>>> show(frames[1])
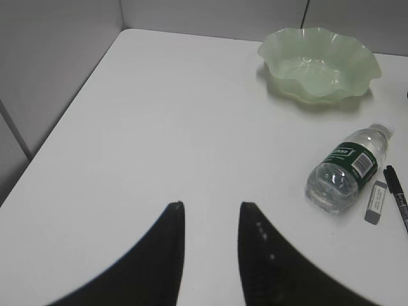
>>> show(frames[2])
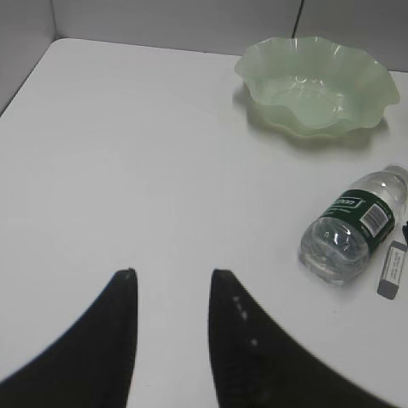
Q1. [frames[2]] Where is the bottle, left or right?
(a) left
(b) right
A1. b

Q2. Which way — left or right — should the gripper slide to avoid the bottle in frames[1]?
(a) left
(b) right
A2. a

